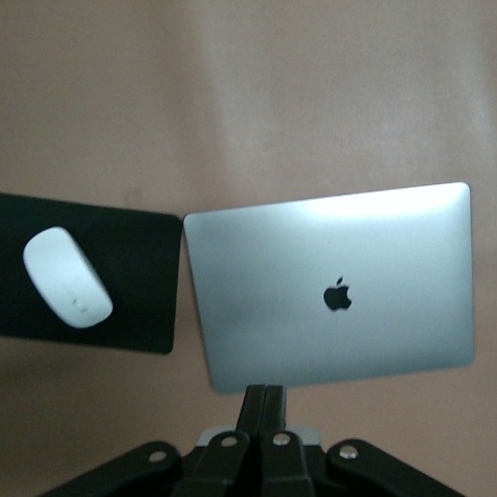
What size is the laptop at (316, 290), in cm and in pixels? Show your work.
Physical size ≈ 30.4 cm
Endpoints: (198, 304), (471, 273)
Apparent size = √((471 − 198)² + (304 − 273)²) = 275 px
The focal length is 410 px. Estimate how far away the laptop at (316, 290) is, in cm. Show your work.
Distance = focal length × physical size ÷ apparent size = 410 × 30.4 ÷ 275 = 45.3 cm
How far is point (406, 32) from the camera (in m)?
0.400
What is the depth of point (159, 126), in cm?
41.3
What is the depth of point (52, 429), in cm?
47.8
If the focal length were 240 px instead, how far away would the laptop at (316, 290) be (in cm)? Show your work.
Distance = focal length × physical size ÷ apparent size = 240 × 30.4 ÷ 275 = 26.5 cm
